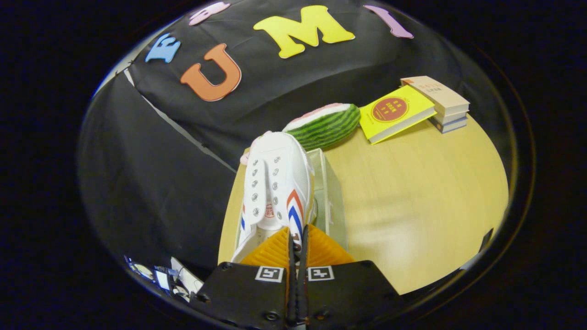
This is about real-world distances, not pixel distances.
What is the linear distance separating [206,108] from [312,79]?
582 millimetres

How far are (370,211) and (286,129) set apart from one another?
39.6 cm

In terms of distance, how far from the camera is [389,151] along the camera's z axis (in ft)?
1.301

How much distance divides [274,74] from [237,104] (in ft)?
0.827

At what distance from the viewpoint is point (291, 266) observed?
70mm

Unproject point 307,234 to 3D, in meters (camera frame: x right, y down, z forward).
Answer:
(0.009, 0.068, 0.116)

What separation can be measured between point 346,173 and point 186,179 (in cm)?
87.5

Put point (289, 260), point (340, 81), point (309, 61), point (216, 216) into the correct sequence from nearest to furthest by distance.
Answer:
point (289, 260) < point (309, 61) < point (340, 81) < point (216, 216)

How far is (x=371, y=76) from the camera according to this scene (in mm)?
496

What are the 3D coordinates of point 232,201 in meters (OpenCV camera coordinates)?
(-0.271, 0.165, 0.556)

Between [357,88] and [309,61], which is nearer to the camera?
[309,61]

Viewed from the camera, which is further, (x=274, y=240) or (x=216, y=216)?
(x=216, y=216)

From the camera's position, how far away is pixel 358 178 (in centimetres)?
39.4

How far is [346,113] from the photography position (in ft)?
1.426

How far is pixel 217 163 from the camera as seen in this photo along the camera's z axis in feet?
3.028

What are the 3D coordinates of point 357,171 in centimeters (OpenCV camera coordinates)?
(17.7, 1.5, 40.9)

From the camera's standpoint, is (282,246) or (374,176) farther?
(374,176)

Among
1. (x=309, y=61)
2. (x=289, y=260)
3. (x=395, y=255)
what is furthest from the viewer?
(x=309, y=61)

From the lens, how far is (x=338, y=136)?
460mm

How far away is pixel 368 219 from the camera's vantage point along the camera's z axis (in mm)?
311

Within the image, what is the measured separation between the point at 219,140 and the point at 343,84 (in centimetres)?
79.4

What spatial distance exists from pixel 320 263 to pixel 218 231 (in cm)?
99.5

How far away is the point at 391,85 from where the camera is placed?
51.6 cm
